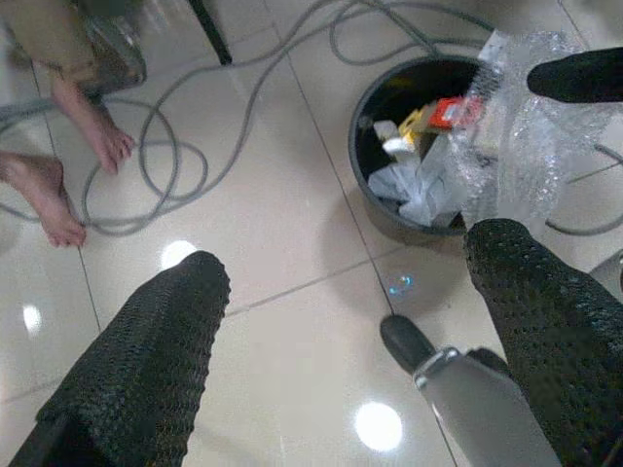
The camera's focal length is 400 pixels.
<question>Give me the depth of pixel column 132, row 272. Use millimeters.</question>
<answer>The camera is 766 mm from pixel column 132, row 272.</answer>
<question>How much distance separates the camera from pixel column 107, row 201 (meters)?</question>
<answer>I'd estimate 0.794 m.</answer>
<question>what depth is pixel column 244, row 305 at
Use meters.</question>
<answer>Maybe 0.733 m.</answer>
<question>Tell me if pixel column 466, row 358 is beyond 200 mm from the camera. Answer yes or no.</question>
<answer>yes</answer>
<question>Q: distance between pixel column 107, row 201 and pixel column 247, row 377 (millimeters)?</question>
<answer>Roughly 449 mm.</answer>
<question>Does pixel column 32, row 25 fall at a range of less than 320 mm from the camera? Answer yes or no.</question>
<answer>no</answer>
